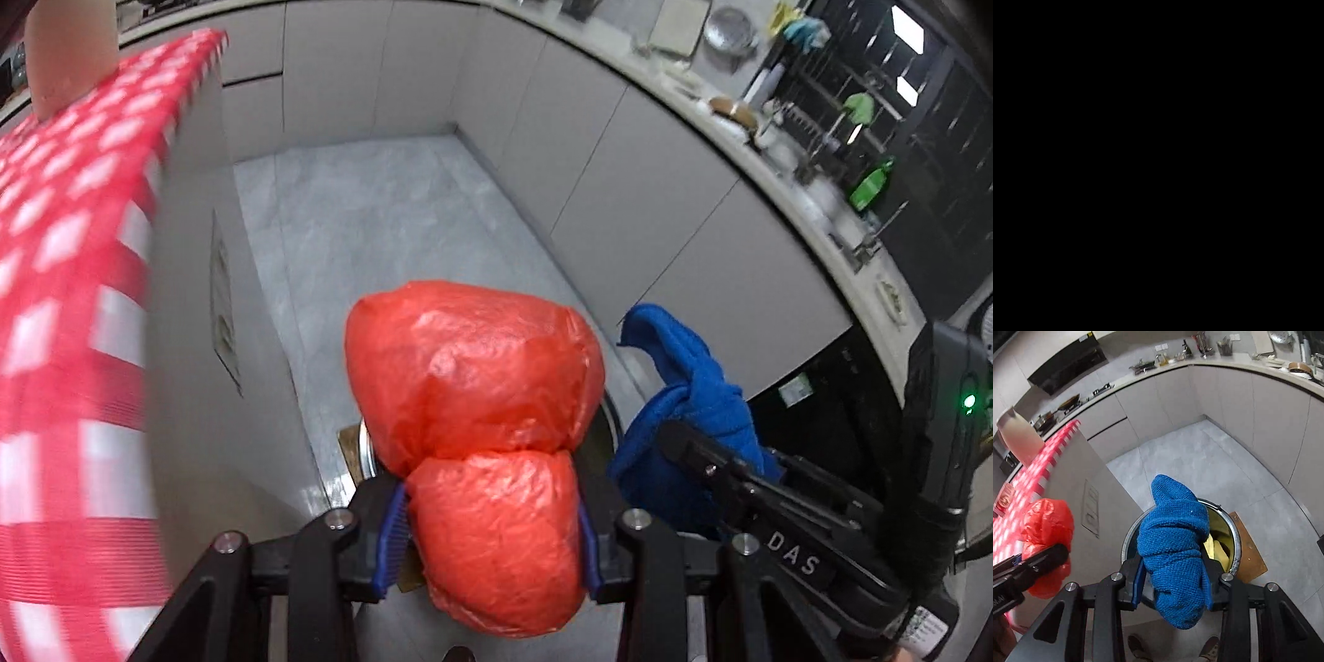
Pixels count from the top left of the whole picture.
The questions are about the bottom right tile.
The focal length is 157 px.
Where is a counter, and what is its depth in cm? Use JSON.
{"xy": [1258, 407], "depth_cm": 76.4}
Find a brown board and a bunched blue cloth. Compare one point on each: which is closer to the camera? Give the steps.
Brown board: pixel (1250, 550), depth ≈ 46.0 cm
Bunched blue cloth: pixel (1174, 542), depth ≈ 9.2 cm
Depths: 9.2 < 46.0
Answer: bunched blue cloth
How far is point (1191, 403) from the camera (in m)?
1.53
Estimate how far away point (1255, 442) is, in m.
1.05
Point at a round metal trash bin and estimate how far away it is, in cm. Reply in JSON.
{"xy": [1236, 542], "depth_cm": 26.1}
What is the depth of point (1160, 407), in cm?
149.8
